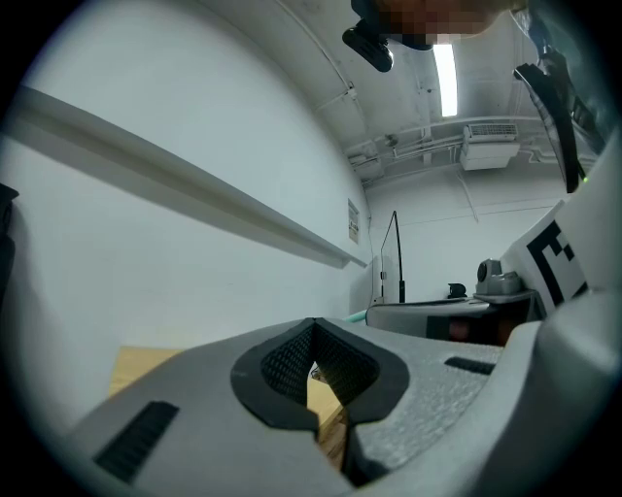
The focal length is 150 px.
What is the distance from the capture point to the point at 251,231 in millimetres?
853

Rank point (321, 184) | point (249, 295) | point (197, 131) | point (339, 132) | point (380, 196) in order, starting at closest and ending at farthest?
point (197, 131) < point (249, 295) < point (321, 184) < point (339, 132) < point (380, 196)

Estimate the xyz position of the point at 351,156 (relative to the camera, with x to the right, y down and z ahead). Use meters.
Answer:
(0.639, -1.464, 2.103)

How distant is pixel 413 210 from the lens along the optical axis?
2155 mm

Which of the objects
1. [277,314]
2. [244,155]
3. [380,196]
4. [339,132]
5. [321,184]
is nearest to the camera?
[244,155]

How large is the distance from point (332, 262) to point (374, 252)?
106.1 cm

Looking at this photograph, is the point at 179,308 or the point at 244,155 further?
the point at 244,155

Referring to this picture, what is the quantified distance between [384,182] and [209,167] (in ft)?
9.499

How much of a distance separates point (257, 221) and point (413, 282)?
227.9 cm

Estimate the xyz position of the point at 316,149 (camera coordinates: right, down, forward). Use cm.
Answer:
(4.7, -96.5, 129.3)

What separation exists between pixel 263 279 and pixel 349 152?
2.219 metres

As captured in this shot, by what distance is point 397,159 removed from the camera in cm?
213.1

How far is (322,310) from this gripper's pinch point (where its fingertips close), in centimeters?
141.5

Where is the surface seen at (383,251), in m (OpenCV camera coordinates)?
(1.047, 0.066, 2.016)

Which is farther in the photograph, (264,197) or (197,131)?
(264,197)

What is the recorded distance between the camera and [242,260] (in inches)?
30.98

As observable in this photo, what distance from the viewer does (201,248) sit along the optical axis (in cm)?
60.8

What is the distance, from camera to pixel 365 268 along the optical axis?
229.7cm

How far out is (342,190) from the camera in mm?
1722

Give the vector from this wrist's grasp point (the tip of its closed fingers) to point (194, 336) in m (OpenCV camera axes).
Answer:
(-0.550, 0.362, 0.403)

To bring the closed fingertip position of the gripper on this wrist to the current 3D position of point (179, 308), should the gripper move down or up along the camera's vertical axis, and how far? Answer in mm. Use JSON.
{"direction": "down", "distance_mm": 214}

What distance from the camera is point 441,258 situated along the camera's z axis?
177.5 centimetres

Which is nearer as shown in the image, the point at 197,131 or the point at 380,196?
the point at 197,131

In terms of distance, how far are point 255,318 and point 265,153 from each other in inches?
39.28

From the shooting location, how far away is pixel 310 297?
4.167 feet

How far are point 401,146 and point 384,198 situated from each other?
3.162 ft

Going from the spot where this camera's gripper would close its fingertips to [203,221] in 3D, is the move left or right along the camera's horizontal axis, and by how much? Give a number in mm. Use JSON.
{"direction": "left", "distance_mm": 540}
